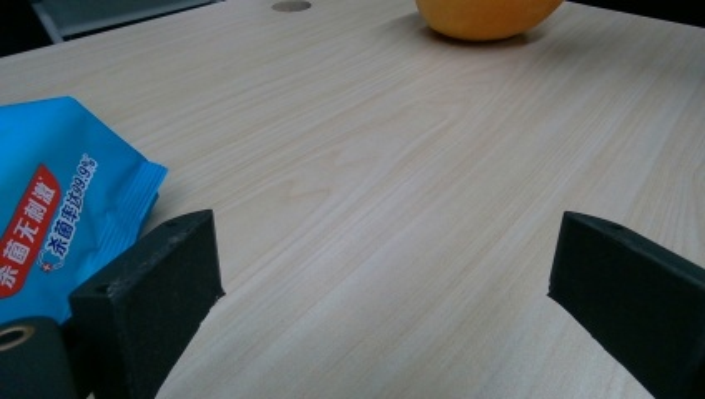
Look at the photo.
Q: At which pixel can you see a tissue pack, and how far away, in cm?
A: (52, 206), 13 centimetres
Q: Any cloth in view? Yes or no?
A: no
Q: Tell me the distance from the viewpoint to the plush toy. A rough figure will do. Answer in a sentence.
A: No plush toy in view, so I can't say.
